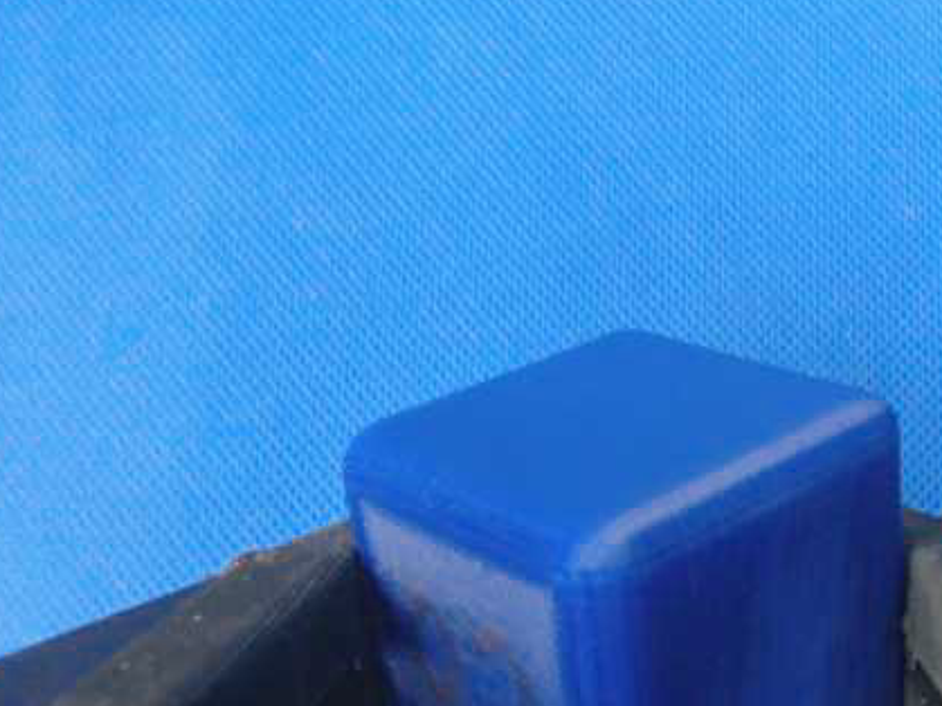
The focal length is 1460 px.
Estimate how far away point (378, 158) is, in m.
0.204
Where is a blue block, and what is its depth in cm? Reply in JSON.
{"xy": [630, 540], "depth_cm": 11.2}
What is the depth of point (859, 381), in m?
0.198
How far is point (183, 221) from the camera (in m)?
0.202
